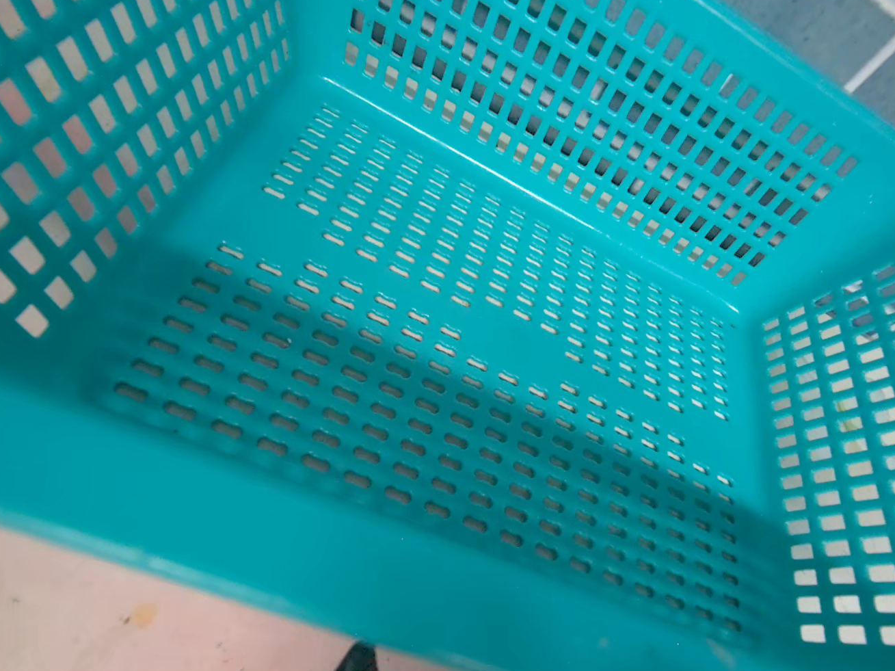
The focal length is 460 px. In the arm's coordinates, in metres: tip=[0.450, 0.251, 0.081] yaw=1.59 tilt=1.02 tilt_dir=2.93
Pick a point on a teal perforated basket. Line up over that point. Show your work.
Teal perforated basket: at (435, 306)
Spot straight below the gripper: (403, 667)
Gap right in the picture: about 0.002 m
Gap up in the picture: about 0.129 m
Picture right, in the arm's axes = (cos(yaw), sin(yaw)) = (cos(1.59), sin(1.59)) = (-0.019, 1.000)
Picture up, in the arm's axes = (-sin(yaw), cos(yaw)) = (-1.000, -0.019)
Move = gap right * picture right + gap up * picture up = 0.002 * (-0.019, 1.000) + 0.129 * (-1.000, -0.019) = (-0.129, 0.000) m
New position = tip + move = (0.450, 0.251) + (-0.129, 0.000) = (0.321, 0.251) m
Distance to move = sqrt((-0.129)^2 + 0.000^2) = 0.129 m
Lined up already (within 0.02 m)? 0.129 >= 0.02, so no
